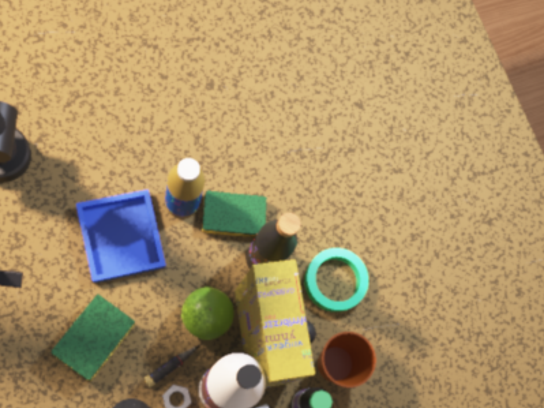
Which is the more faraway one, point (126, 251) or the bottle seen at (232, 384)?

point (126, 251)

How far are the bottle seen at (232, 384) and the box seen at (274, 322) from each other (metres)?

around 0.11 m

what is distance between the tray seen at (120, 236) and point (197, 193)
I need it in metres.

around 0.17 m

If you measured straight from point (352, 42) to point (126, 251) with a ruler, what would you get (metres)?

around 0.55 m

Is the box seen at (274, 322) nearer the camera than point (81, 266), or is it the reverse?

the box seen at (274, 322)

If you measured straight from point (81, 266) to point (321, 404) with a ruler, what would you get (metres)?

around 0.44 m

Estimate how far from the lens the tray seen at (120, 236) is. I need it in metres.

around 1.29 m

